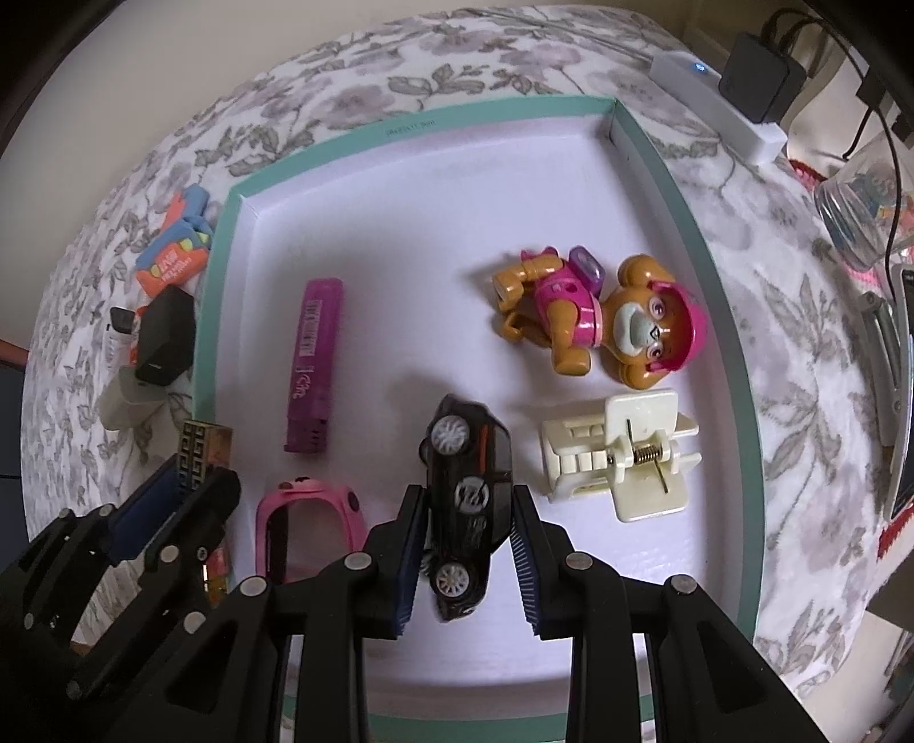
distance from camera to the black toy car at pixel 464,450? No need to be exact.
4 inches.
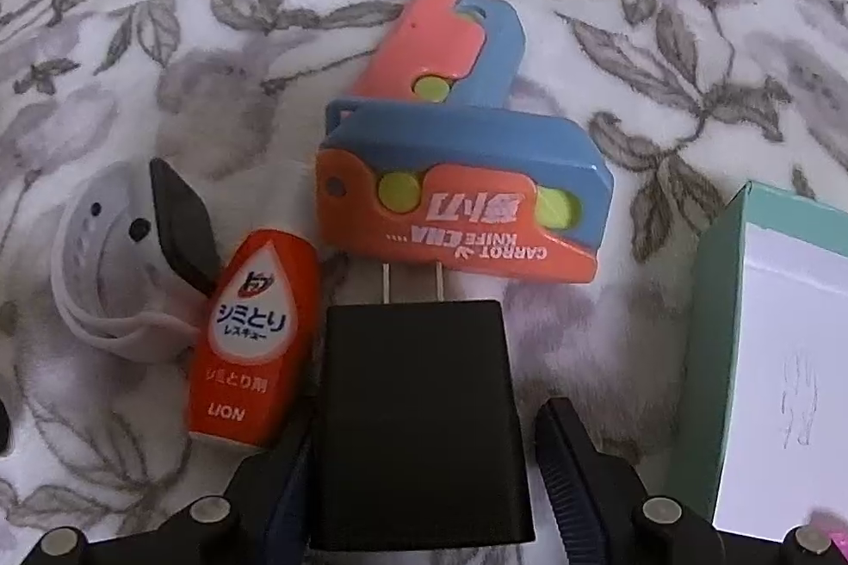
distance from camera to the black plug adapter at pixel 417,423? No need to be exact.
4 inches.
